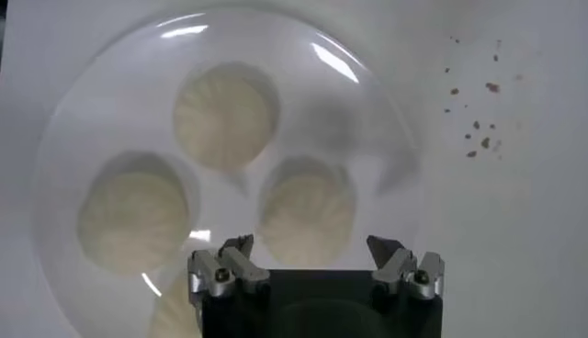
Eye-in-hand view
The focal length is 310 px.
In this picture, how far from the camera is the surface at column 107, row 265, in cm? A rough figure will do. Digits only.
25
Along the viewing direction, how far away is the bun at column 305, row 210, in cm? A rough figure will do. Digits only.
27
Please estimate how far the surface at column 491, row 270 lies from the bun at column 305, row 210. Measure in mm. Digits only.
191
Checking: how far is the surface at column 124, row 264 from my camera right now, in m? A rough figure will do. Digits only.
0.26
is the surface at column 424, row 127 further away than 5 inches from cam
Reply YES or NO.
YES.
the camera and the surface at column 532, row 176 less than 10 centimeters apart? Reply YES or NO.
NO.
